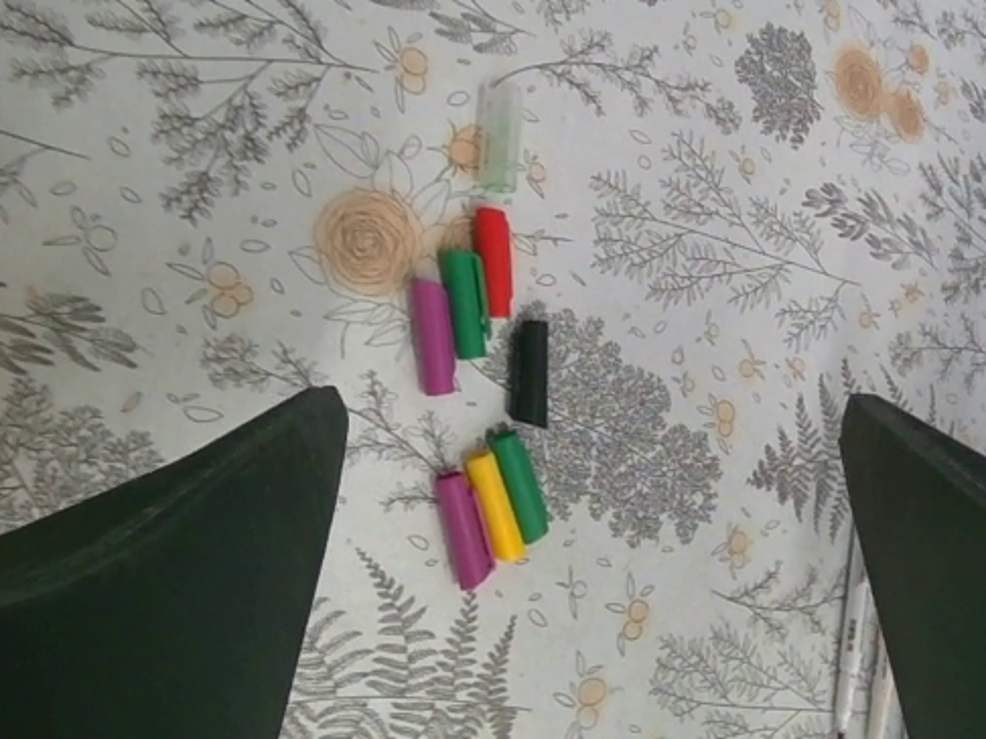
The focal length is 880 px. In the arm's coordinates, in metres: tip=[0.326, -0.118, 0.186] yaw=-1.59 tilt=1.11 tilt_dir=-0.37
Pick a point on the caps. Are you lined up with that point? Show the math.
Caps: at (530, 374)
Going straight down, the gripper lands at: (310, 413)
Error right in the image ≈ 0.080 m
Error up in the image ≈ 0.015 m
Image right, in the arm's axes = (cos(yaw), sin(yaw)) = (cos(-1.59), sin(-1.59)) = (-0.019, -1.000)
Image up, in the arm's axes = (-sin(yaw), cos(yaw)) = (1.000, -0.019)
Move = error right × image right + error up × image up = 0.080 × (-0.019, -1.000) + 0.015 × (1.000, -0.019) = (0.013, -0.080) m
Target = tip + move = (0.326, -0.118) + (0.013, -0.080) = (0.339, -0.198) m
Distance to move = √(0.013² + (-0.080)²) = 0.081 m
Lined up (within 0.02 m)? 0.081 ≥ 0.02, so no
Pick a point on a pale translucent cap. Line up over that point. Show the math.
Pale translucent cap: at (500, 135)
Going straight down, the gripper lands at: (310, 413)
Error right in the image ≈ 0.068 m
Error up in the image ≈ 0.109 m
Image right, in the arm's axes = (cos(yaw), sin(yaw)) = (cos(-1.59), sin(-1.59)) = (-0.019, -1.000)
Image up, in the arm's axes = (-sin(yaw), cos(yaw)) = (1.000, -0.019)
Move = error right × image right + error up × image up = 0.068 × (-0.019, -1.000) + 0.109 × (1.000, -0.019) = (0.108, -0.070) m
Target = tip + move = (0.326, -0.118) + (0.108, -0.070) = (0.434, -0.188) m
Distance to move = √(0.108² + (-0.070)²) = 0.129 m
Already lined up (within 0.02 m)? 0.129 ≥ 0.02, so no
